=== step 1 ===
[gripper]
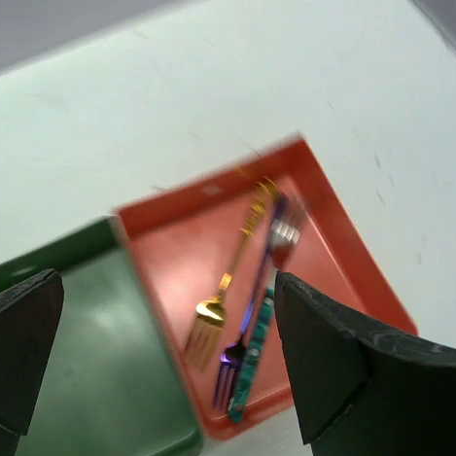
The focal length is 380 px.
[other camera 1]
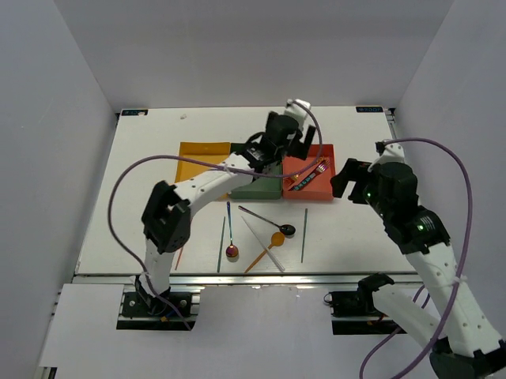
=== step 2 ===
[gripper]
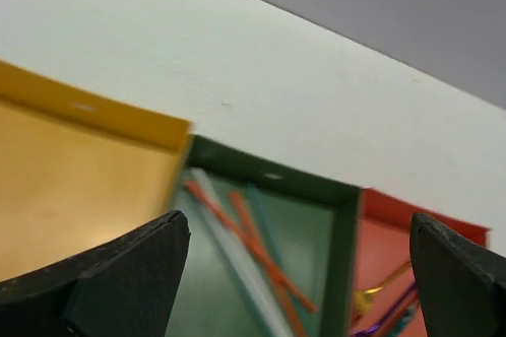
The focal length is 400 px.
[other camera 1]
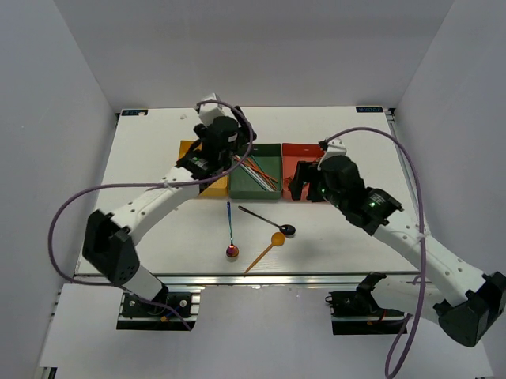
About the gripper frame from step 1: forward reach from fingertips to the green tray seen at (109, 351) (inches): 2.2
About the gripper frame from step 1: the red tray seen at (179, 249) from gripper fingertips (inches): 8.7
